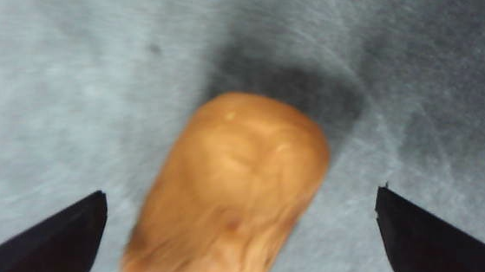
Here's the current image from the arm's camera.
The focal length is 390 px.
The orange-brown potato @ (243,171) is located 20 mm from the end effector's fingertips.
